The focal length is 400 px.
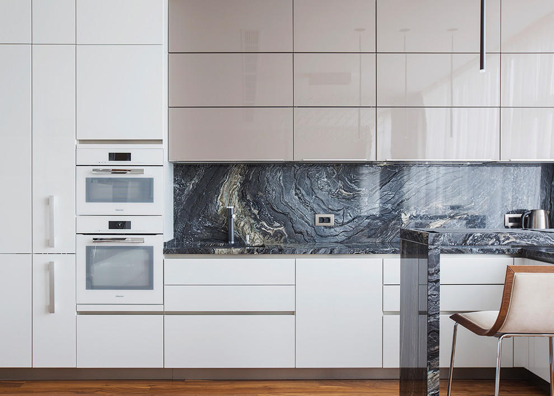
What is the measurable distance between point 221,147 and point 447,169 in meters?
1.75

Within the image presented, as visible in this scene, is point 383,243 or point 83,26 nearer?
point 83,26

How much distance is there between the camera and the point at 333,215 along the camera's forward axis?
10.0ft

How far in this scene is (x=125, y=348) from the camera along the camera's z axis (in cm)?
248

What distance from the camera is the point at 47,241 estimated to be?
2.49 metres

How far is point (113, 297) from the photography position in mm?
2488

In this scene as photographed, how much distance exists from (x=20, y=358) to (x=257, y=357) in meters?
1.49

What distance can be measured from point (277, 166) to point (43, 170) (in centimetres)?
158

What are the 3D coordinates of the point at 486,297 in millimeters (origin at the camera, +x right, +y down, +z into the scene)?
(1313, 626, 2475)

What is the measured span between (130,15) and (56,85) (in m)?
0.64

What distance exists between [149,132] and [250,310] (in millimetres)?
1297

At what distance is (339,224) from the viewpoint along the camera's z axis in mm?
3059

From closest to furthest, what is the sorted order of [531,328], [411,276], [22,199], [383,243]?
[531,328]
[411,276]
[22,199]
[383,243]

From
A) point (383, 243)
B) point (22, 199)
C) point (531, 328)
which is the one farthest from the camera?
point (383, 243)

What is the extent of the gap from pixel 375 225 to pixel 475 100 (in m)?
1.12

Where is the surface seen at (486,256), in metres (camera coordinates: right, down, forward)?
(1.33, 0.37, 2.51)

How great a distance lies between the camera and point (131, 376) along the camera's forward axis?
2.56m

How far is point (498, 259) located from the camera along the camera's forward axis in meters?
2.49

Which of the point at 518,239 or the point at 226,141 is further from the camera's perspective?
the point at 226,141

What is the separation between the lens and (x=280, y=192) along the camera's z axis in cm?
305

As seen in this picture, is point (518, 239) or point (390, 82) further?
point (390, 82)

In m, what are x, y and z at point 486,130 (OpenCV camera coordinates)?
(1.42, -0.46, 2.67)

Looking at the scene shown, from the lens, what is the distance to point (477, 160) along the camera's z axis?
2.68 m
